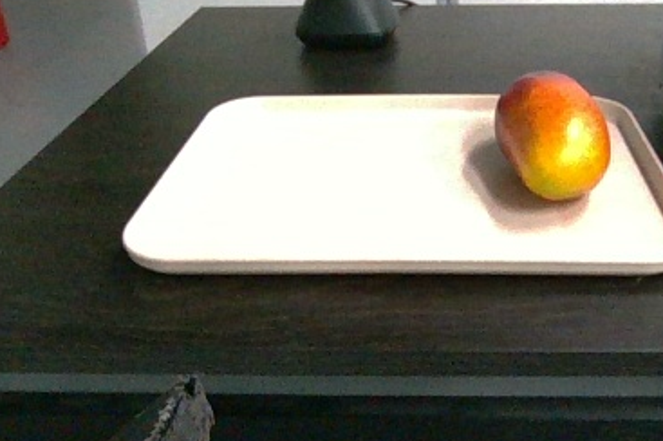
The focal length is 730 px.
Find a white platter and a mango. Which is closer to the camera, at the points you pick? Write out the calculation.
White platter: pixel (300, 185), depth ~ 45.4 cm
Mango: pixel (553, 136), depth ~ 40.3 cm
Depths: 40.3 < 45.4
Closer: mango
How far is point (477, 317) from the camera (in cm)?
34.4
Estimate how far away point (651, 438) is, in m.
0.335
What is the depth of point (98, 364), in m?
0.334
